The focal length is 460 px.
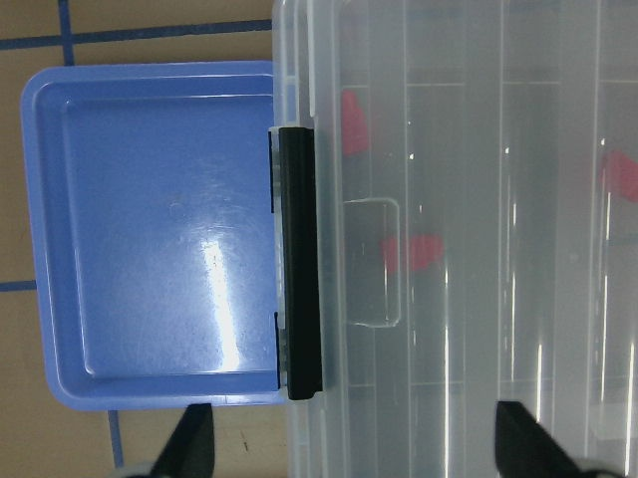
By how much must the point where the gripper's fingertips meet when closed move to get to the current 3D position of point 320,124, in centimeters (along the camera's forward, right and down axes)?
(13.6, -1.4, -13.2)

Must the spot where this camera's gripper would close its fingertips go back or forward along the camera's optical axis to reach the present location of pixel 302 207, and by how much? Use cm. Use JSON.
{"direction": "forward", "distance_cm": 13.5}

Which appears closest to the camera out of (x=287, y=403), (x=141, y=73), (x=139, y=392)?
(x=287, y=403)

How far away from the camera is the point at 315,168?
0.977ft

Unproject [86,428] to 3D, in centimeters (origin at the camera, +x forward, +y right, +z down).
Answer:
(48.6, -25.0, 20.1)

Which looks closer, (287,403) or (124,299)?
(287,403)

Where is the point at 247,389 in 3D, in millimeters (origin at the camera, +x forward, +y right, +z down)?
(467, -76, 154)

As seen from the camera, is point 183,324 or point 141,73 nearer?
point 141,73

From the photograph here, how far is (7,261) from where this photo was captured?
0.467 metres

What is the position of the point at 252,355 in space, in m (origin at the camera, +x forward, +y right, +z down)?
(0.479, -0.073, 0.121)

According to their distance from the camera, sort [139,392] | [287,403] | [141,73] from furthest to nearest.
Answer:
[139,392] → [141,73] → [287,403]

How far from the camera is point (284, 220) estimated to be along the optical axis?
0.296 meters

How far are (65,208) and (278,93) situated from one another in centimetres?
28.6

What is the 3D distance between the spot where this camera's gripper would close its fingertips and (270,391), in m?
0.327

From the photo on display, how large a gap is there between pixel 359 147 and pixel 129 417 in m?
0.381

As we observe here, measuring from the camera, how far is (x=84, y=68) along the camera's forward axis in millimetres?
426

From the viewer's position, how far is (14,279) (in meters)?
0.469

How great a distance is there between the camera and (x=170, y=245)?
0.466 meters

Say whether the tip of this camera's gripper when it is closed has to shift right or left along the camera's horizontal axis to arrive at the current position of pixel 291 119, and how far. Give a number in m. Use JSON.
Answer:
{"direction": "left", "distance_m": 0.032}

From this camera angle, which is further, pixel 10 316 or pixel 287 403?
pixel 10 316

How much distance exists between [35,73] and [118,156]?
0.375ft

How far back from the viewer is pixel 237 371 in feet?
1.578

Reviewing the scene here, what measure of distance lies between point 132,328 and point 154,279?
56mm

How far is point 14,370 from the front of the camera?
479mm

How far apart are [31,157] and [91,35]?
13.3 centimetres

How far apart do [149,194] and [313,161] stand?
23.5 centimetres

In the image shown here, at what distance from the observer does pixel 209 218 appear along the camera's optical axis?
465 millimetres
